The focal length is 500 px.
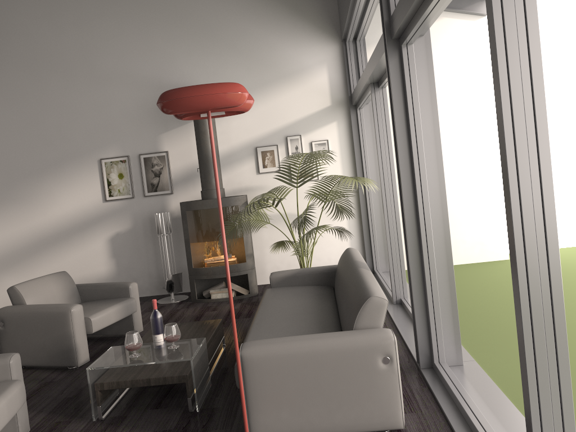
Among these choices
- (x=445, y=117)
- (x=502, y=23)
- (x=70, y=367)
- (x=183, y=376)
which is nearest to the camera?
(x=502, y=23)

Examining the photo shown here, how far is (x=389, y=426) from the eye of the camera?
2.59 m

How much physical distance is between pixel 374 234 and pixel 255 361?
407 centimetres

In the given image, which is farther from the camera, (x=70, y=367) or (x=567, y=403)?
(x=70, y=367)

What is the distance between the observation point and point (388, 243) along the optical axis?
4.94m

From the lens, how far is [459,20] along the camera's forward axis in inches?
253

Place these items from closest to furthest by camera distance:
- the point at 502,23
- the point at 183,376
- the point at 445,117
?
the point at 502,23
the point at 183,376
the point at 445,117

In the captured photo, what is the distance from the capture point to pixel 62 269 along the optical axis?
6.83 m

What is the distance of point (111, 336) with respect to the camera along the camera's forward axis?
506cm

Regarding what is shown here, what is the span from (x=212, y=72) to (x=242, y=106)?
4.78 metres

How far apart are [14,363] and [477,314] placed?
3.62 metres

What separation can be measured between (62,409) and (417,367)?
8.05 feet

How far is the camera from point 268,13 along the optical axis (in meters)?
6.53

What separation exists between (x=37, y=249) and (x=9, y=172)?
1.11 meters

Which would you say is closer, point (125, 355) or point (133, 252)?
point (125, 355)

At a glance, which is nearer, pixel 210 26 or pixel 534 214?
pixel 534 214

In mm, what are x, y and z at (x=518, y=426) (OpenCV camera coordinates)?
(1166, 1164, 2524)

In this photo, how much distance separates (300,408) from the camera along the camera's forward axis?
260cm

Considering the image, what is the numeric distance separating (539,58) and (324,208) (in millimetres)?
4989

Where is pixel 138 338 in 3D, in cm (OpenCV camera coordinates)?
(-98, 93, 325)

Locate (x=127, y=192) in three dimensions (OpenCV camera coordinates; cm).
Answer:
(-216, -6, 672)

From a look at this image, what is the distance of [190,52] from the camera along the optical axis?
6.60 metres

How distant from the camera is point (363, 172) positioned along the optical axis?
6.44 m
